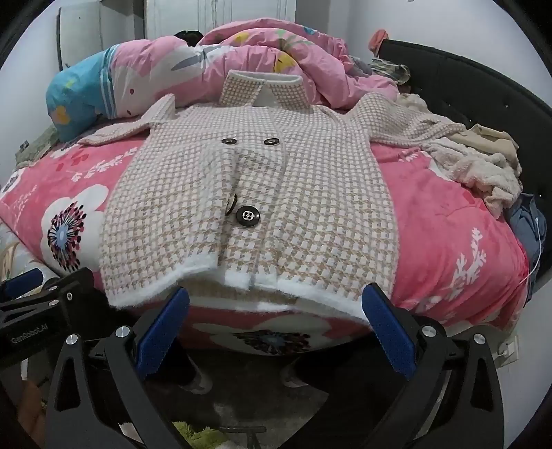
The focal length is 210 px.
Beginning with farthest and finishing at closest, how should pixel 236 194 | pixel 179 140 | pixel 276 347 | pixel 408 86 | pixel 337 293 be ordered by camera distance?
pixel 408 86 > pixel 179 140 > pixel 276 347 > pixel 236 194 > pixel 337 293

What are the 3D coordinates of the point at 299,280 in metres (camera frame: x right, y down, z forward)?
(0.026, 0.053, 0.215)

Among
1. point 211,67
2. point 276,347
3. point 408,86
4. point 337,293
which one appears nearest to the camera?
point 337,293

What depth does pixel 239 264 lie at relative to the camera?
0.716ft

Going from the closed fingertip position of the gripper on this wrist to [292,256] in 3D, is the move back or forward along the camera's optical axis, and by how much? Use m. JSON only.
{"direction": "forward", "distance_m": 0.101}

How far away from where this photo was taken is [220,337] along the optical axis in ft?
1.177

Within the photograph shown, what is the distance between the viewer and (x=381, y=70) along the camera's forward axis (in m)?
0.881

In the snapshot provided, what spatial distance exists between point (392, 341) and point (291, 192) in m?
0.225

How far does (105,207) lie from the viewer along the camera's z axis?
265 mm

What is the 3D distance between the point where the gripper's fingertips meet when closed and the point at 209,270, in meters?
0.096

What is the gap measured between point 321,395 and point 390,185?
2.121 ft

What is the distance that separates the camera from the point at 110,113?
1.730 ft

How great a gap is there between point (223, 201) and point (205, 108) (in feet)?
1.426

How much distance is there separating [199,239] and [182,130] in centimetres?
32.7

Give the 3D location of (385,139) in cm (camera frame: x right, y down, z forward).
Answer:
(26.5, -21.5, 42.6)

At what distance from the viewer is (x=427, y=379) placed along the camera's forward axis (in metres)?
0.040

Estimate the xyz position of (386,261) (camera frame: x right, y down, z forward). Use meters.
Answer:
(0.130, 0.037, 0.220)

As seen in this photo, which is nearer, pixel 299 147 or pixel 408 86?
pixel 299 147

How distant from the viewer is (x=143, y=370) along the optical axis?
54mm

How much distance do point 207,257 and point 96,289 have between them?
0.253 m

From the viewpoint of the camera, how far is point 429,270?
21.9 centimetres

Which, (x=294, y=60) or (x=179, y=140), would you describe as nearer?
(x=179, y=140)

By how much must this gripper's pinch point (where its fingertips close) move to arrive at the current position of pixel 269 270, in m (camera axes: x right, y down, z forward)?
(-0.006, 0.006, 0.090)

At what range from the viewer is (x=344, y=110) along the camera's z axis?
56.5 centimetres

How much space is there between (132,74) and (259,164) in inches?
23.49

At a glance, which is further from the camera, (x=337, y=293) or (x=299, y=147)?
(x=299, y=147)

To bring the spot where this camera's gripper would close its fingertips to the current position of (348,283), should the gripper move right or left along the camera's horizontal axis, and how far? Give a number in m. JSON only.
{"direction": "right", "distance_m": 0.078}
